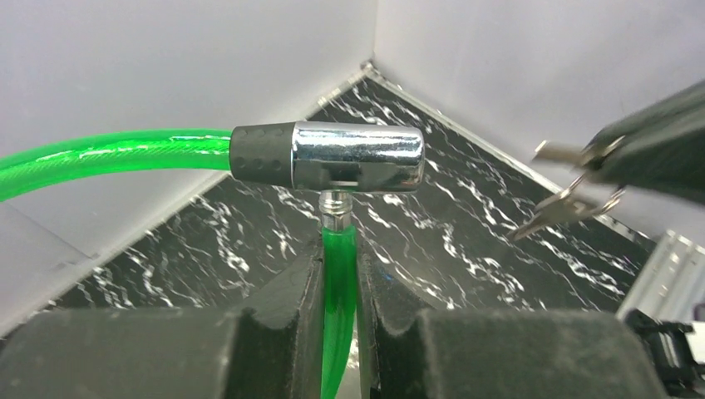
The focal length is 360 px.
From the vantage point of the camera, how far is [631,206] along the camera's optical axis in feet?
2.234

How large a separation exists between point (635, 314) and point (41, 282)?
991 millimetres

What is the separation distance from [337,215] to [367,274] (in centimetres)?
2.5

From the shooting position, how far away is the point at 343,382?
0.545 metres

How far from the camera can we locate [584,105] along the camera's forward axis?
2.055 feet

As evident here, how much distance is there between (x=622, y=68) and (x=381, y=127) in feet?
2.096

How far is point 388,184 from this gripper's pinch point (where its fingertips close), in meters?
0.051

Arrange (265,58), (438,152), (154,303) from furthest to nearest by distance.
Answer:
(438,152), (265,58), (154,303)

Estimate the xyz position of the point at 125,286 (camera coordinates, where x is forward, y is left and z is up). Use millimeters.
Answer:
(632, 392, -148)

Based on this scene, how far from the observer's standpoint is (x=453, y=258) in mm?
649

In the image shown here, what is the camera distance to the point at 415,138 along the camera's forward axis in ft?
0.341

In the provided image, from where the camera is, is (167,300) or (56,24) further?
(167,300)

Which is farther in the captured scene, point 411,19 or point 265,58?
point 411,19

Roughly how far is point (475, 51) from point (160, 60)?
57.5 cm

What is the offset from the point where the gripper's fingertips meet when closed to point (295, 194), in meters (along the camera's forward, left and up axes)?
(0.579, 0.099, 0.034)

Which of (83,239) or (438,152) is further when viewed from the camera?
(438,152)

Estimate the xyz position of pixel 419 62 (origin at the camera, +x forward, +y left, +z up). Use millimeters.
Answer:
(841, -172, 329)

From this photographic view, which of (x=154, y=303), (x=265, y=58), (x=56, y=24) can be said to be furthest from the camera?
(x=265, y=58)

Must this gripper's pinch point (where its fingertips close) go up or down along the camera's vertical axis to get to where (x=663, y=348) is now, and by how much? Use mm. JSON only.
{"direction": "down", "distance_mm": 165}

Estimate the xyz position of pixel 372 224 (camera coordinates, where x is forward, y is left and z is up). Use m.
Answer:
(0.689, -0.051, -0.042)

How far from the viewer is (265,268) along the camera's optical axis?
2.093ft

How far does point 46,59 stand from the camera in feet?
1.421

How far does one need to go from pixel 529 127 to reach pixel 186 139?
76.4 cm

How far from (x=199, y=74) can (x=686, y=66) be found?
0.729 m

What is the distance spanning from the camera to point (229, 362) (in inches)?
1.38

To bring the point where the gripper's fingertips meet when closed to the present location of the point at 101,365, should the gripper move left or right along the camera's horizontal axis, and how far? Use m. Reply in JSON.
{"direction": "left", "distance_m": 0.019}

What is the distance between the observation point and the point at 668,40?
494 millimetres
